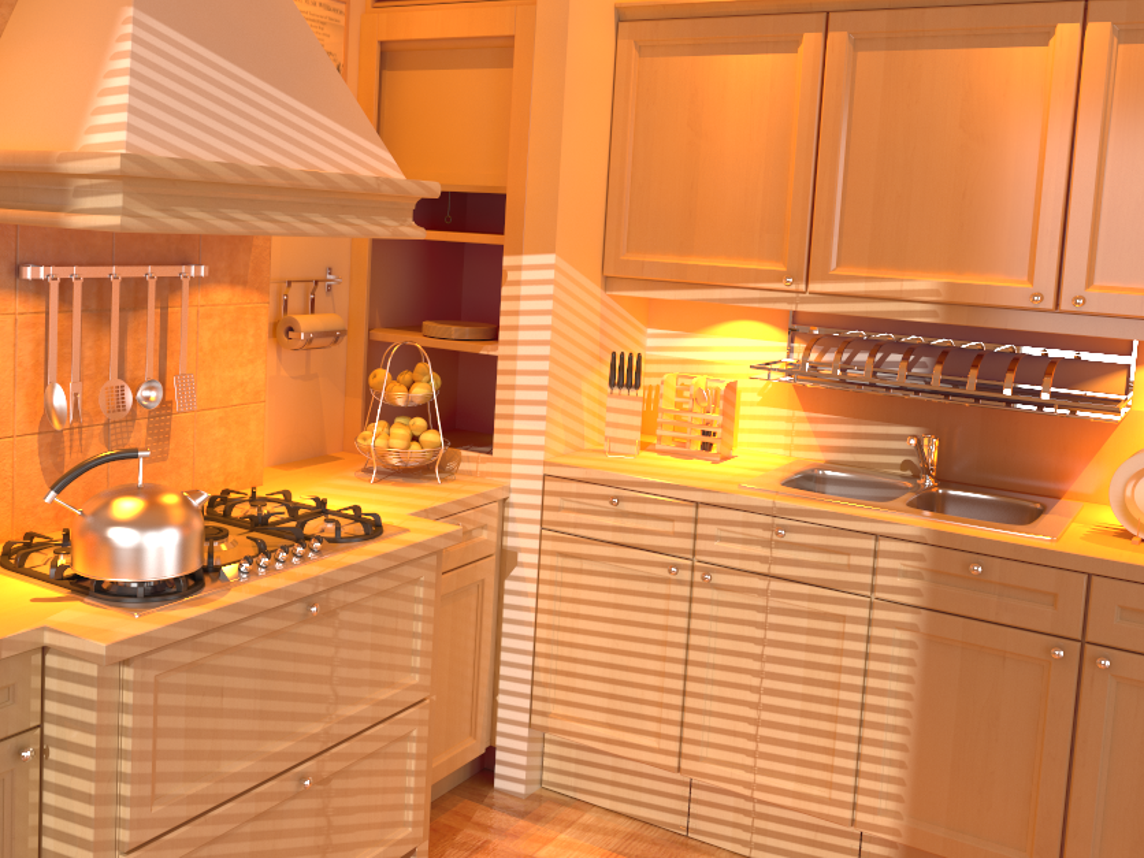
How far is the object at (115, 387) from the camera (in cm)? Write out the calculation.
Edges: (116, 276), (115, 420)
Actual span: about 31.6 cm
Span in the image = sqrt((116 - 115)^2 + (420 - 276)^2) = 144 px
Focal length: about 1210 px
Distance from the camera = focal length * actual span / span in the image = 1210 * 31.6 / 144 = 265.5 cm
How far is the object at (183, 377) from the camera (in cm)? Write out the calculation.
Edges: (185, 273), (184, 413)
Actual span: about 32.5 cm
Span in the image = sqrt((185 - 184)^2 + (413 - 273)^2) = 140 px
Distance from the camera = focal length * actual span / span in the image = 1210 * 32.5 / 140 = 280.9 cm
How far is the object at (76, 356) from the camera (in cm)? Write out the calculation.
Edges: (77, 275), (75, 422)
Actual span: about 31.2 cm
Span in the image = sqrt((77 - 75)^2 + (422 - 275)^2) = 147 px
Distance from the camera = focal length * actual span / span in the image = 1210 * 31.2 / 147 = 256.8 cm
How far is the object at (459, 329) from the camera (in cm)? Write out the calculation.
Edges: (421, 328), (497, 332)
Actual span: about 22.4 cm
Span in the image = sqrt((497 - 421)^2 + (332 - 328)^2) = 76 px
Distance from the camera = focal length * actual span / span in the image = 1210 * 22.4 / 76 = 356.6 cm
